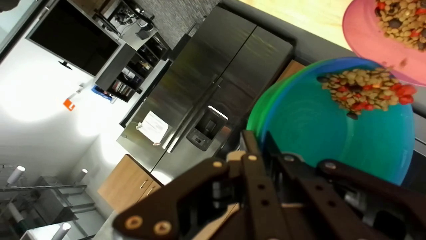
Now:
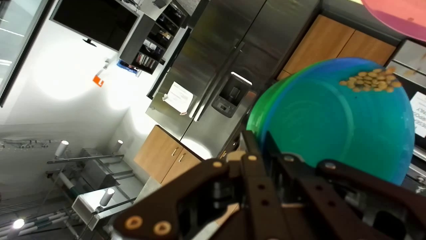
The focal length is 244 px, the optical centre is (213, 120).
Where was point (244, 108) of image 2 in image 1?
[218, 143]
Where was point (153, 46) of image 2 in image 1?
[132, 75]
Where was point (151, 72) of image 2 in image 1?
[126, 100]
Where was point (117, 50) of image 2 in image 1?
[94, 75]
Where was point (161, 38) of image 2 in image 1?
[141, 68]
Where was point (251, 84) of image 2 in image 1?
[226, 118]
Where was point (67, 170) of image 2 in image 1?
[18, 200]
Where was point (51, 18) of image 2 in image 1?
[27, 37]
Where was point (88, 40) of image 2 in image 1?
[64, 63]
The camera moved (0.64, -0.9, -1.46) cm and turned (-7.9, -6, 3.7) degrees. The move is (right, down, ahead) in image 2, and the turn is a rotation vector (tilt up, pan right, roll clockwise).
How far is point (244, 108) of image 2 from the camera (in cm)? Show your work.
Same point in image 1: (218, 143)
Lens distortion: small
Corrected for the turn = (218, 143) rotated by (7.9, 6, -3.7) degrees = (244, 108)
Parallax in x = 244 - 244 = 0 px, too small to triangulate
Depth ≈ 244.1 cm
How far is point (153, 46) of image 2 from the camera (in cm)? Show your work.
Same point in image 1: (132, 75)
Lens distortion: small
Corrected for the turn = (132, 75) rotated by (7.9, 6, -3.7) degrees = (154, 46)
Parallax in x = 154 - 153 = 1 px, too small to triangulate
Depth ≈ 400.8 cm
